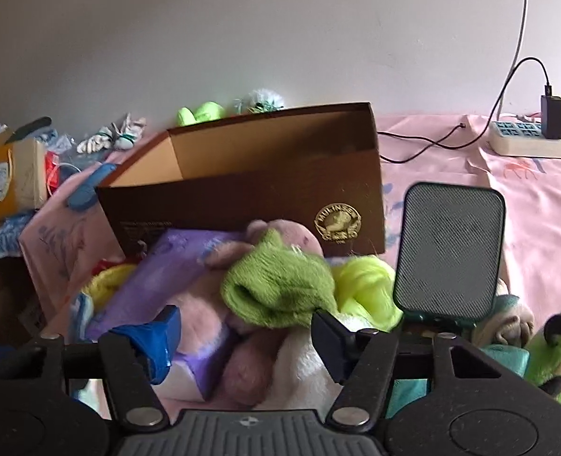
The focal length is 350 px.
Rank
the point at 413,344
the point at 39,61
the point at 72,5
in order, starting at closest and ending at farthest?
the point at 413,344 < the point at 72,5 < the point at 39,61

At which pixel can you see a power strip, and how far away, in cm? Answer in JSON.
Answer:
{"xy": [534, 143], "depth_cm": 45.0}

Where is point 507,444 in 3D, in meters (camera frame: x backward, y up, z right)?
(-0.042, -0.037, 0.040)

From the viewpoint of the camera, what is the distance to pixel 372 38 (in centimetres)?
64.9

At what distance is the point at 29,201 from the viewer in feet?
2.298

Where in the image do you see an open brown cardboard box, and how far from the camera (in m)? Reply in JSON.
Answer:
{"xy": [251, 185], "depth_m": 0.316}

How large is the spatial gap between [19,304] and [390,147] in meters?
1.291

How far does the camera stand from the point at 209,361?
220 mm

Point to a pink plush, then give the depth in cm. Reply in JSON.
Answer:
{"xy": [204, 303], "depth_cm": 20.8}

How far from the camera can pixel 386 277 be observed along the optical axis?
9.08 inches

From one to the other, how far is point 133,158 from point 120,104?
610 mm

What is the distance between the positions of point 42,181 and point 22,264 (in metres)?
0.521

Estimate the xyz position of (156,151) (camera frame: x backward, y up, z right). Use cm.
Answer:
(-49.7, 11.5, -18.5)

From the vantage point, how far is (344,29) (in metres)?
0.656

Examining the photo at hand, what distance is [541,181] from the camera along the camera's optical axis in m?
0.399

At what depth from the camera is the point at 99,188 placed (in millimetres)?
359

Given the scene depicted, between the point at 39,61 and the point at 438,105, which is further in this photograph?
the point at 39,61

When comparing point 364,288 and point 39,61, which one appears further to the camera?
point 39,61

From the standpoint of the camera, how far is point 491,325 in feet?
0.612

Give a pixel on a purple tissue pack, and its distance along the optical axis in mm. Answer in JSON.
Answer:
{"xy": [166, 270], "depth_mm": 276}

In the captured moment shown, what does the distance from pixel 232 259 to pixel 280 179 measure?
3.90 inches

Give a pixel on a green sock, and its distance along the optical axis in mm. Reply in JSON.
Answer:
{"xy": [279, 284], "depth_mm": 203}
